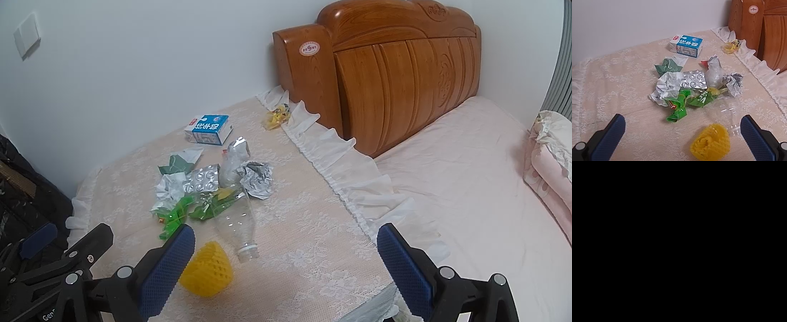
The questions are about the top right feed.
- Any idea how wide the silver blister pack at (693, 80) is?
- 6.4 centimeters
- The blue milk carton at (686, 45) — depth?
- 46.6 centimeters
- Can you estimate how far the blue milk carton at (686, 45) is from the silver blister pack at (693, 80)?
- 14.6 centimeters
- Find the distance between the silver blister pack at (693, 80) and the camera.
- 37.9 centimeters
